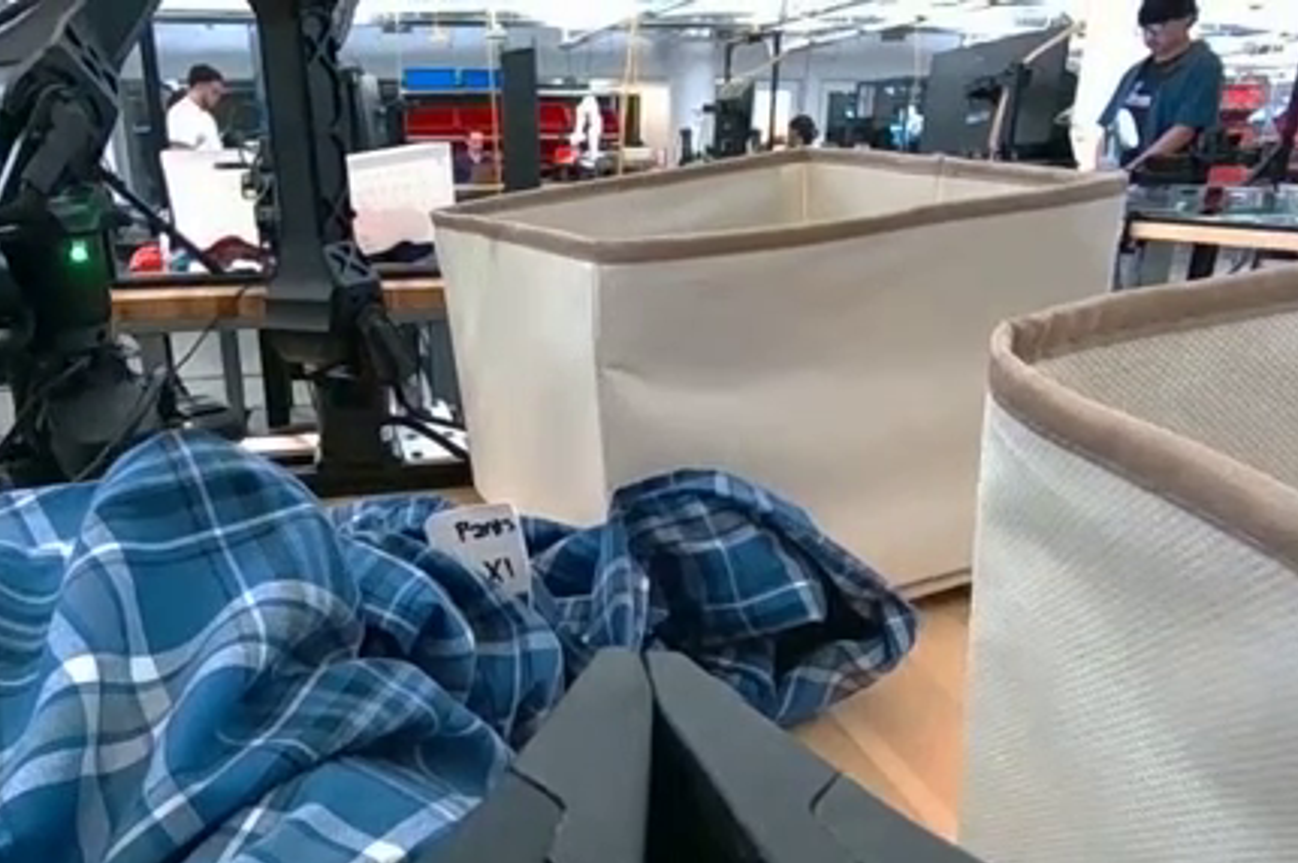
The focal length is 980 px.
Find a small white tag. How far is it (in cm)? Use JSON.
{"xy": [481, 556], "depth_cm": 34.4}
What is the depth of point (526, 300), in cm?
50.5
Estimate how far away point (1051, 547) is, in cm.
19.2
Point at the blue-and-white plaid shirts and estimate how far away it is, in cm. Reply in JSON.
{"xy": [98, 725], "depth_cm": 19.4}
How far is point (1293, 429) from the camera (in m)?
0.24
